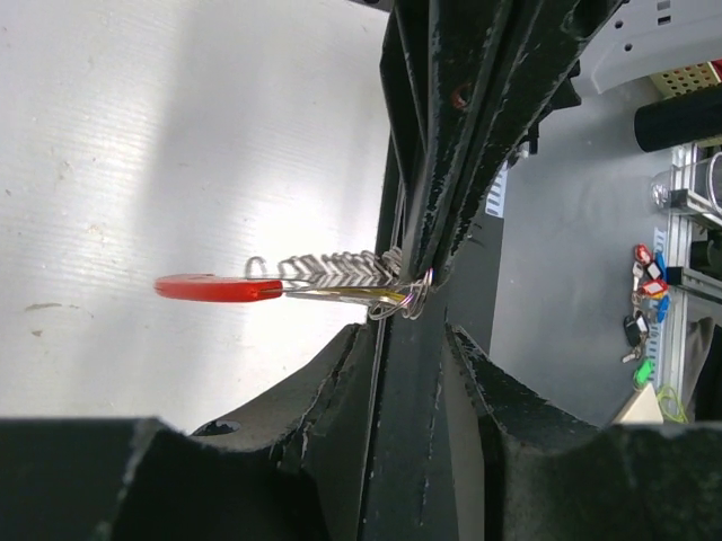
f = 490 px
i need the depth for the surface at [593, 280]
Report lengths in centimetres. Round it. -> That's 62 centimetres.
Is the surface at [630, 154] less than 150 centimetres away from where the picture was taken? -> Yes
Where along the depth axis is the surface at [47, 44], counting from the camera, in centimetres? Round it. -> It's 33 centimetres away.
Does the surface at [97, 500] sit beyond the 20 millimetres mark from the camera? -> Yes
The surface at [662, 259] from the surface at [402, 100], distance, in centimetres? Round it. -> 72 centimetres or so.
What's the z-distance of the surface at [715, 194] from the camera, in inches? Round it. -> 26 inches from the camera.
